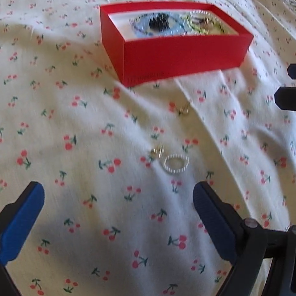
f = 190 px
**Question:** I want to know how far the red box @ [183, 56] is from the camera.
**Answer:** 17.9 cm

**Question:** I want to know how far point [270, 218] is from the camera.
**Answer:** 15.6 cm

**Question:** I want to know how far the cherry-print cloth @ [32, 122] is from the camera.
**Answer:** 15.7 cm

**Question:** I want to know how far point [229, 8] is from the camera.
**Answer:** 30.9 cm

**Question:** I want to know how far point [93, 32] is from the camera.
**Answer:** 22.2 cm

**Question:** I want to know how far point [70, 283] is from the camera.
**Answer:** 11.4 cm

